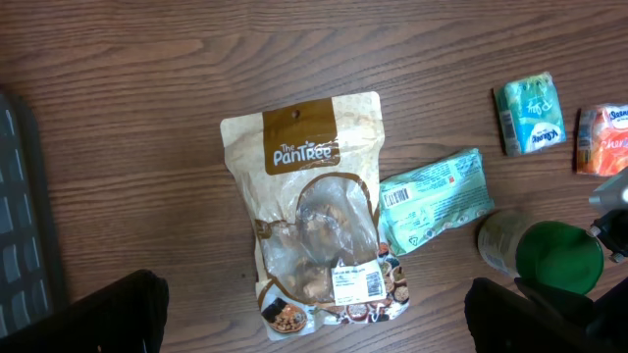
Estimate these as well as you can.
1. If you cut the photo vertically between the snack pouch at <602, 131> and the packet at <301, 148>, would the packet at <301, 148> be on the left-hand piece?
(A) no
(B) yes
(B) yes
2. Moving leftward in the image from the snack pouch, is the gripper heading away from or toward the packet at <301, 148>?
(A) toward
(B) away from
(A) toward
